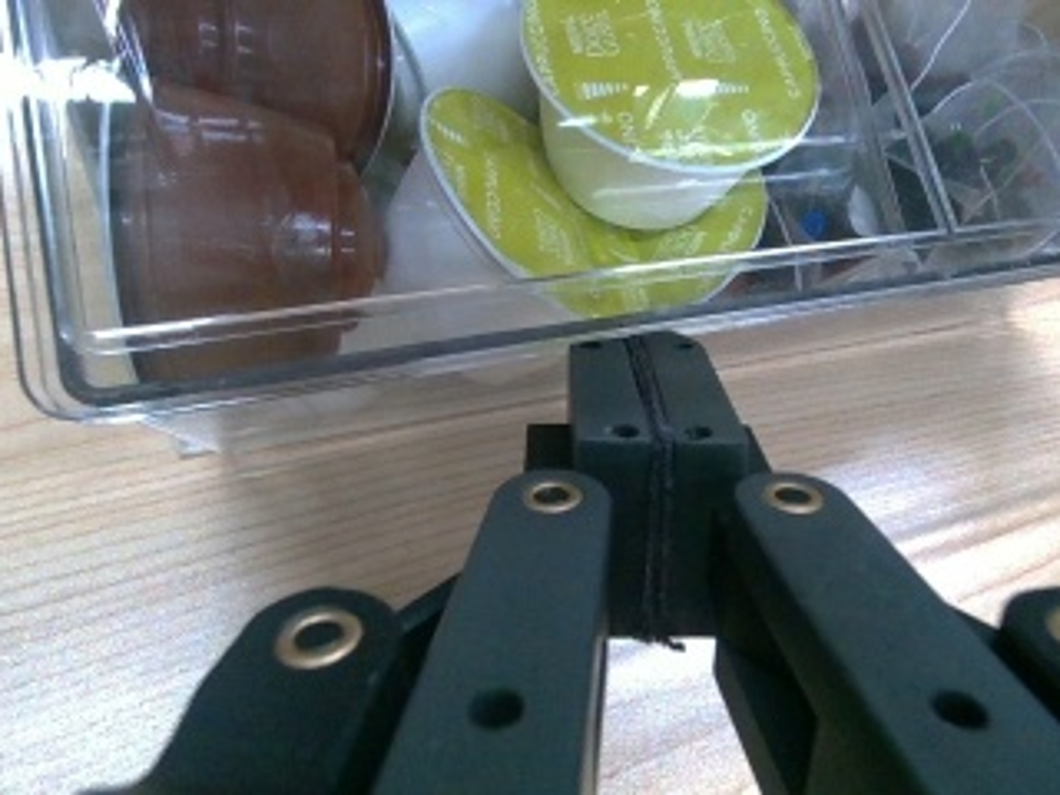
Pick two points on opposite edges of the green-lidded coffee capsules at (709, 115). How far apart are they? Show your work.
Physical span ≈ 4.7 cm
Edges: (541, 115), (813, 115)
Span in pixels = 813 − 541 = 272 px
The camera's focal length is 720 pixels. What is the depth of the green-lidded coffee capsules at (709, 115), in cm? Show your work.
Depth = focal length × physical span / span in pixels = 720 × 4.7 / 272 = 12.4 cm
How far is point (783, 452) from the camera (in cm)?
19.5
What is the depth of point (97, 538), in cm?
15.1
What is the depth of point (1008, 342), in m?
0.238
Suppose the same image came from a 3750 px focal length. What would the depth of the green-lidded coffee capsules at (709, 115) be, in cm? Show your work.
Depth = focal length × physical span / span in pixels = 3750 × 4.7 / 272 = 64.8 cm
